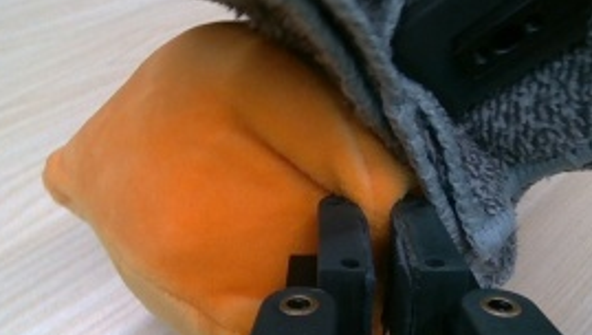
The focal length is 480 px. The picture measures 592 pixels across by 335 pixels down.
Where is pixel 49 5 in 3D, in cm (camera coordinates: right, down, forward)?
(-18.2, -11.9, 37.8)

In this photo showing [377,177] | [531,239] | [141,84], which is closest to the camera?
[377,177]

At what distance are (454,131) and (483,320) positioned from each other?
0.167 ft

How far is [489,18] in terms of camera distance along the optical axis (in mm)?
94

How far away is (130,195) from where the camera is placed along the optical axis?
0.121 metres

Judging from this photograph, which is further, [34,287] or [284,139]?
[34,287]

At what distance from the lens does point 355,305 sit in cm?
7.6

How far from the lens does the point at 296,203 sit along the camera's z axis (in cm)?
10.1

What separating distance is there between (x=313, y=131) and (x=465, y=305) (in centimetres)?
4.4

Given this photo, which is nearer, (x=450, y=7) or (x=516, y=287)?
(x=450, y=7)

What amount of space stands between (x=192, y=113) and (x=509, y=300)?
7.2 cm

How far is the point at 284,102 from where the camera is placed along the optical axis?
0.318 ft

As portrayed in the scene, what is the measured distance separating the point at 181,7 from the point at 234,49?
0.295m

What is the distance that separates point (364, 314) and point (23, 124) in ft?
0.884

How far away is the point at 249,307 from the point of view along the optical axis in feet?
0.340

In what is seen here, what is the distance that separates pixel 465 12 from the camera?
0.309 ft

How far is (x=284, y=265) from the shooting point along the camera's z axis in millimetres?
104

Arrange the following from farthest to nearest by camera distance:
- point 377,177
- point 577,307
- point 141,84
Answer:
1. point 577,307
2. point 141,84
3. point 377,177

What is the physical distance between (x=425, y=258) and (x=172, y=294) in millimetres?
63

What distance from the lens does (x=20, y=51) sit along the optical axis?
33.5cm

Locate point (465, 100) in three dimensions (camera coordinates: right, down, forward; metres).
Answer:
(0.037, -0.015, 0.103)

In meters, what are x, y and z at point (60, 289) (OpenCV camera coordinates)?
(-0.101, 0.053, 0.209)
